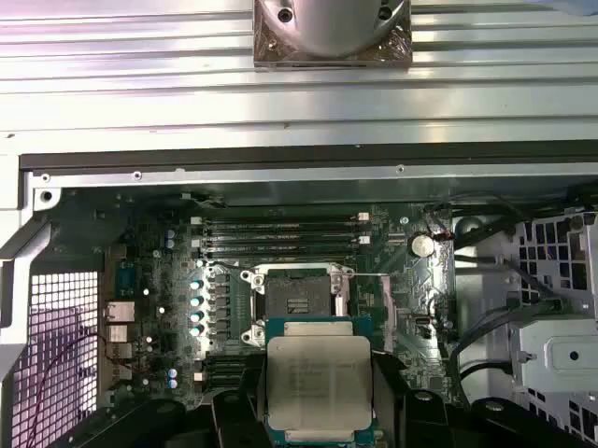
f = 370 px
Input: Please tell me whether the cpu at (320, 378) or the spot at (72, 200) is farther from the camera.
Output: spot at (72, 200)
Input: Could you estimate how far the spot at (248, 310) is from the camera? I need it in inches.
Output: 13.2
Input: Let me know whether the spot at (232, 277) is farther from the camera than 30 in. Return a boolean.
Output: False
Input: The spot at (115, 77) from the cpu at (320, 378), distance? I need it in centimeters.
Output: 36.6
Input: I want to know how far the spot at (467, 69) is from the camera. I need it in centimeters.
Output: 36.8
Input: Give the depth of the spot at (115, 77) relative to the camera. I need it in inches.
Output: 14.8
